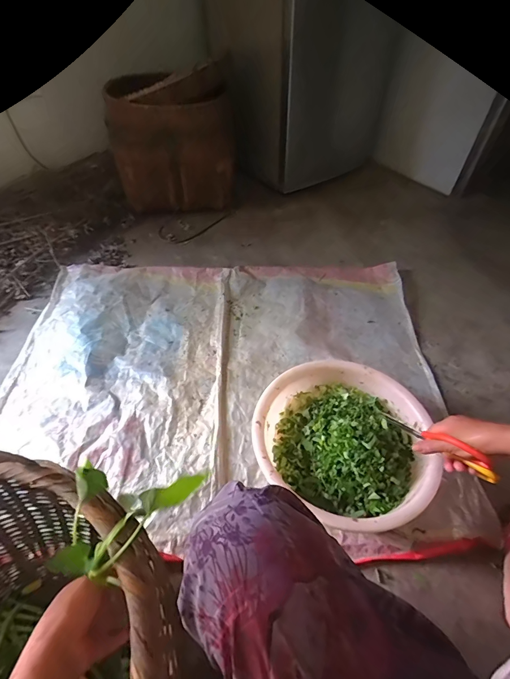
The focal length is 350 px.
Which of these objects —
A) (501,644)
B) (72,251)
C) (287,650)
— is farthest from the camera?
(72,251)

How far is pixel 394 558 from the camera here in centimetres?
67.9

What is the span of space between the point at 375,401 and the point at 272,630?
24.14 inches

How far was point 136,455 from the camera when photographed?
2.595ft

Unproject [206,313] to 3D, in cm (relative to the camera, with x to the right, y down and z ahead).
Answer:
(-14.8, -8.0, 106.8)

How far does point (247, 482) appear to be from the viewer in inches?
30.00

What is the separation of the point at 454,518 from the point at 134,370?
2.690 feet

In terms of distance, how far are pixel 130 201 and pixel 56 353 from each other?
720 millimetres

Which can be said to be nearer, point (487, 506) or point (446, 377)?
point (487, 506)

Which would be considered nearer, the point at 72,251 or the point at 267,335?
the point at 267,335

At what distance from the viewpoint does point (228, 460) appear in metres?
0.79

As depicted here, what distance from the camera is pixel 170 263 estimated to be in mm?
1227

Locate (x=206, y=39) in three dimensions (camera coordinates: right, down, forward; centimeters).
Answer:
(-20.1, -123.4, 144.8)

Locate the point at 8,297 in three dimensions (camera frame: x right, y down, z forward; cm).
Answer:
(-77.1, -13.0, 110.0)

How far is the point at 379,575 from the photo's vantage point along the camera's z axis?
0.66 metres

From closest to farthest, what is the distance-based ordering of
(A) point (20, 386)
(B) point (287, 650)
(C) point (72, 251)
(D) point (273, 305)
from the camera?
(B) point (287, 650) < (A) point (20, 386) < (D) point (273, 305) < (C) point (72, 251)

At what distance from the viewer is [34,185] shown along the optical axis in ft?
4.39

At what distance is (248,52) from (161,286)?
3.143ft

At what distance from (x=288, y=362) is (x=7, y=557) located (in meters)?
0.70

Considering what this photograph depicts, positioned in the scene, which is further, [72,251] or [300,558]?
[72,251]

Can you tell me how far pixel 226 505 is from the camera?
1.012ft

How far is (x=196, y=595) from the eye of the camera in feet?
0.94

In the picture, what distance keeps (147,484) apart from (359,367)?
53.8cm
